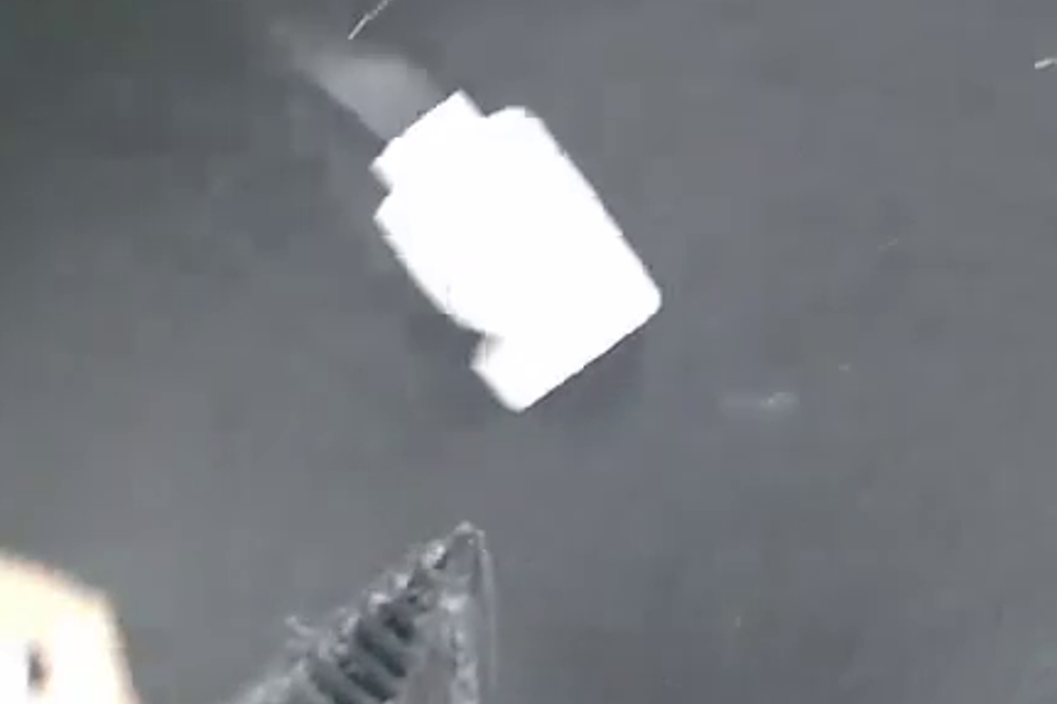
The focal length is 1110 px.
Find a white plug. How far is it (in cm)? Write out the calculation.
Location: (496, 224)
Edges: (423, 118), (591, 362)
Apparent span = sqrt((591 - 423)^2 + (362 - 118)^2) = 296 px
True span ≈ 6.0 cm
Depth = focal length * true span / apparent span = 1110 * 6.0 / 296 = 22.5 cm
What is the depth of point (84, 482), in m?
0.221
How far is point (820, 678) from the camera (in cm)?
27.7
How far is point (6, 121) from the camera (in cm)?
20.3
